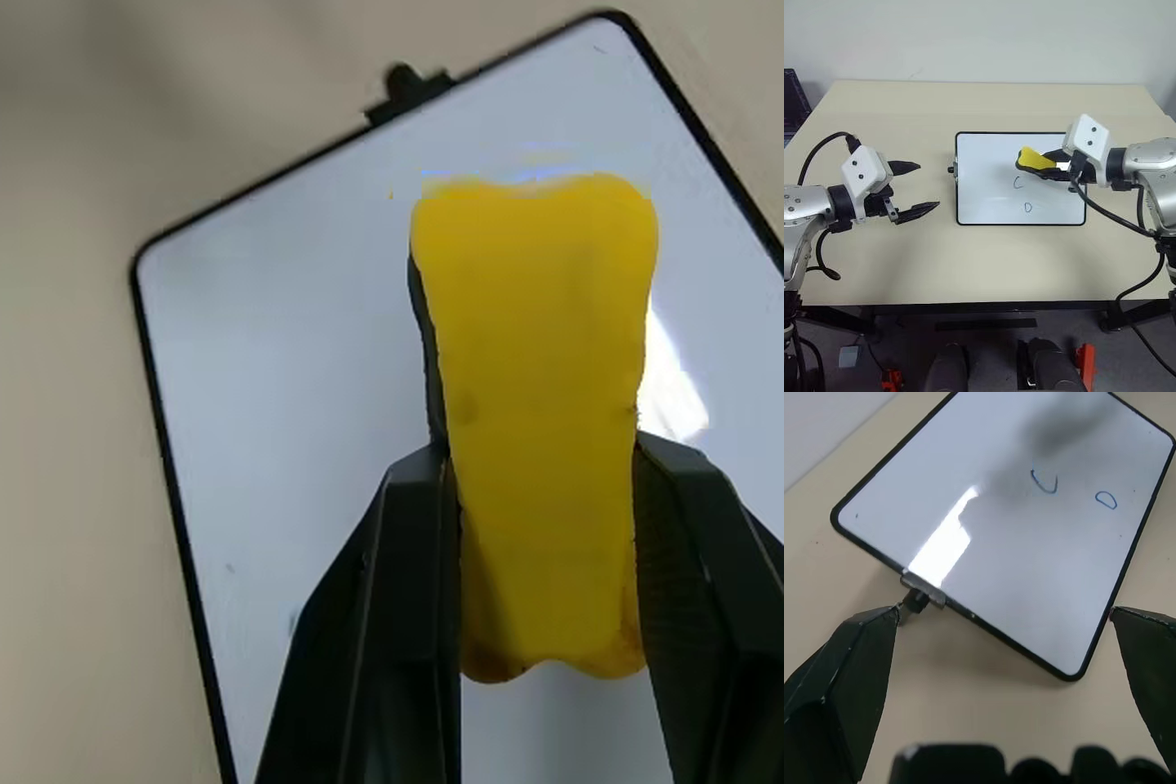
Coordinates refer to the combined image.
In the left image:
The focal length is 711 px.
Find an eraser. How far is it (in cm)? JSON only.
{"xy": [533, 402], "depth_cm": 8.8}
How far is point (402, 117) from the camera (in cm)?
20.9
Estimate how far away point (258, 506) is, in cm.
19.2
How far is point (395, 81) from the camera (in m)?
0.214
